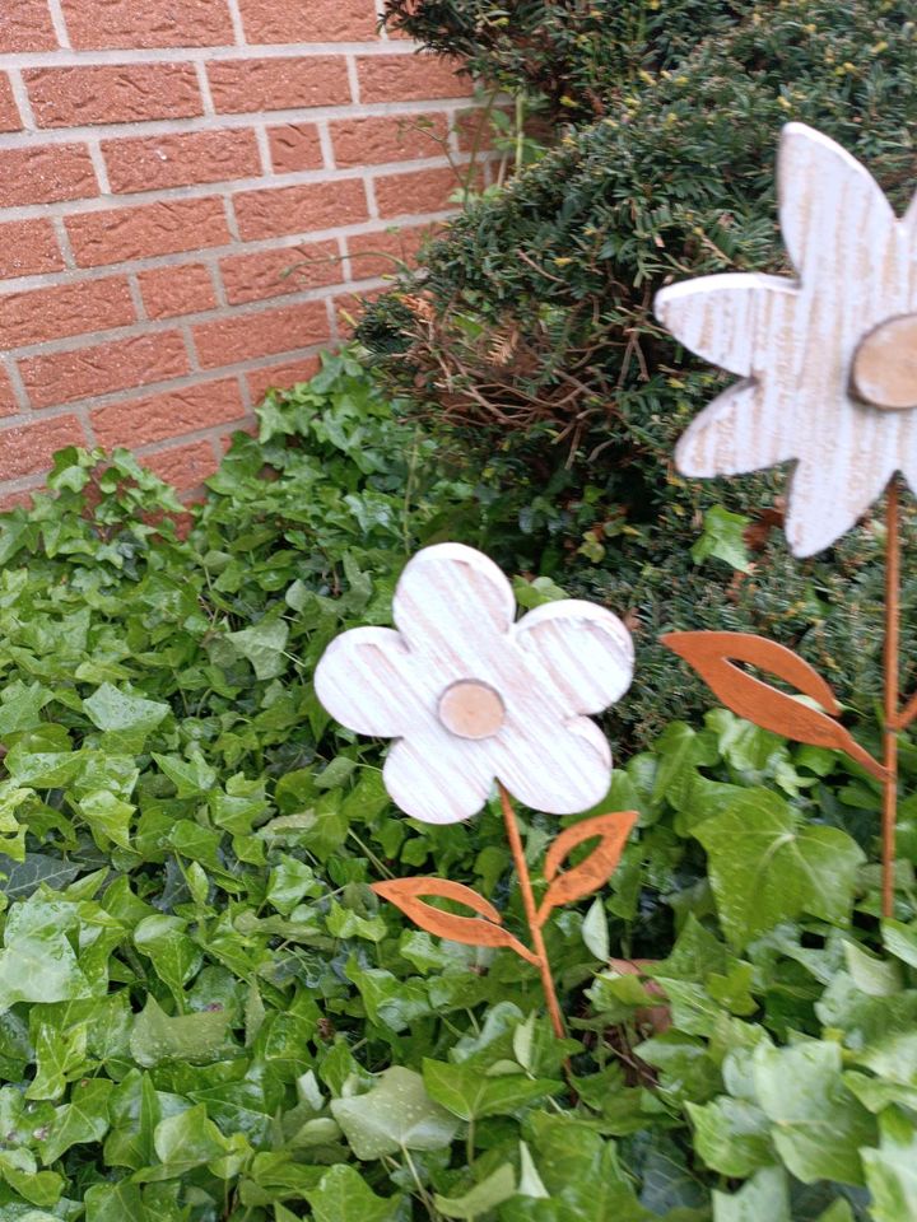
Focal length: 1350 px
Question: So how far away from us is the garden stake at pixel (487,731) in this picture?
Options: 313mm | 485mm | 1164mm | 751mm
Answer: 751mm

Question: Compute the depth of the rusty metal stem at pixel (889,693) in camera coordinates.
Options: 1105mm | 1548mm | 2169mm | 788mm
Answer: 788mm

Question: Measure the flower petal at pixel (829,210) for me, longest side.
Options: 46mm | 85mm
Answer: 85mm

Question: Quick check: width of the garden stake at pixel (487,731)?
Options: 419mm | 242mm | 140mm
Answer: 140mm

